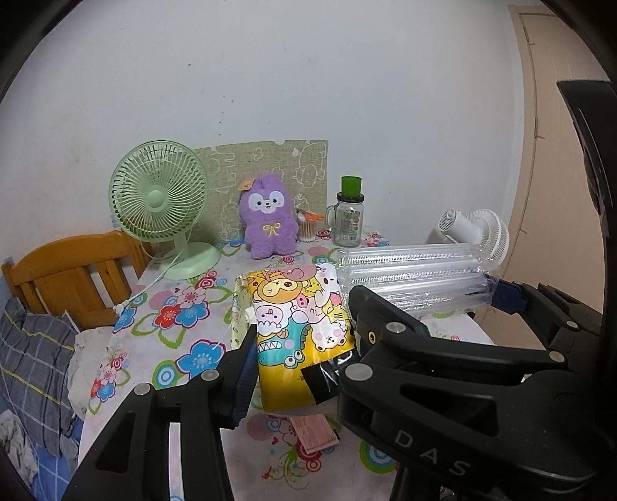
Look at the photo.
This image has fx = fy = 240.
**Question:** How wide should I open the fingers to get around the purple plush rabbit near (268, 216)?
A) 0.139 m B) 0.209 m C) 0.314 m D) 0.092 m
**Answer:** A) 0.139 m

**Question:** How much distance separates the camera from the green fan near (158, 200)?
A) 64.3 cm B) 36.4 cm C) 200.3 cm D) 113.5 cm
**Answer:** B) 36.4 cm

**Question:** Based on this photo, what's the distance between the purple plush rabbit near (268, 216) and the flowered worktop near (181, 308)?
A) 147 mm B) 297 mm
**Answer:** B) 297 mm

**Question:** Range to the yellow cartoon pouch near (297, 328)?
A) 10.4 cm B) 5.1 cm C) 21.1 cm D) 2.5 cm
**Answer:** A) 10.4 cm

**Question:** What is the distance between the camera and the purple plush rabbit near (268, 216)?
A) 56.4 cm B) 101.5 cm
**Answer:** A) 56.4 cm

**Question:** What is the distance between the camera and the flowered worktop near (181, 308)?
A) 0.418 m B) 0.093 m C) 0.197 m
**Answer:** A) 0.418 m

